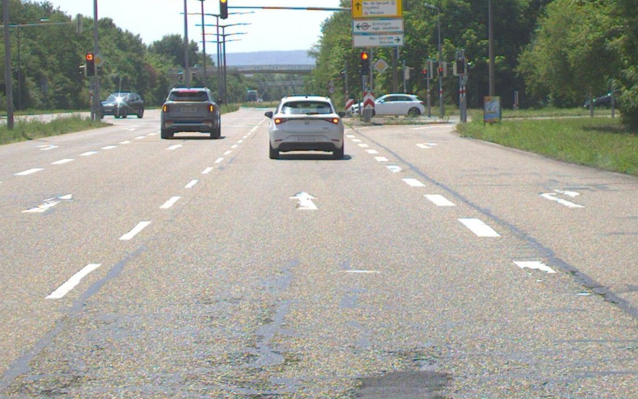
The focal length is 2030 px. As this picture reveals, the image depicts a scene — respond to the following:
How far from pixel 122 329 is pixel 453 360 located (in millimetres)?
2424

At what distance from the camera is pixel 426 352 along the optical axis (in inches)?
460

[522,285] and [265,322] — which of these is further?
[522,285]

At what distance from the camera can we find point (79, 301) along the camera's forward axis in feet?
47.2

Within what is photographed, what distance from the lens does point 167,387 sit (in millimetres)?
10314

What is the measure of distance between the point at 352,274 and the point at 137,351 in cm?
476

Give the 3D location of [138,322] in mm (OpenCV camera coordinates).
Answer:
(-1165, 788, 13178)

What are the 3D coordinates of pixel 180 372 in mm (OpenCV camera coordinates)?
(-736, 911, 10844)

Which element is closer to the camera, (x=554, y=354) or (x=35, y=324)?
(x=554, y=354)

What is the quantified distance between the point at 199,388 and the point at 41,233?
36.5 feet

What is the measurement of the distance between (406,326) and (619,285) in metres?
3.12

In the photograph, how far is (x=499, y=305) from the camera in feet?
46.1

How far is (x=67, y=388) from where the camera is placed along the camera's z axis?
10.4 meters

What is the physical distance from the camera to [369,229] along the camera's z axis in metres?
21.7

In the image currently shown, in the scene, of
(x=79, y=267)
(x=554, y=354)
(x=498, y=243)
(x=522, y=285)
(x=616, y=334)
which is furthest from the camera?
(x=498, y=243)

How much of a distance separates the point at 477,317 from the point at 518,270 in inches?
134

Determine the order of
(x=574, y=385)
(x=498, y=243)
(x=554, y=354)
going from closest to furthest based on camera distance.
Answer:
(x=574, y=385) → (x=554, y=354) → (x=498, y=243)

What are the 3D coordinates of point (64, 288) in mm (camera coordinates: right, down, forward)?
(-1910, 659, 15282)

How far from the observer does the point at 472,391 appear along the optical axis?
33.4 ft

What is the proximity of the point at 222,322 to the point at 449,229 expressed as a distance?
8603 millimetres

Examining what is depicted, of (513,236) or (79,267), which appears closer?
(79,267)

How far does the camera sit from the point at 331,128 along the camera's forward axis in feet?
151

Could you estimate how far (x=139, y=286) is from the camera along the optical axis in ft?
50.4
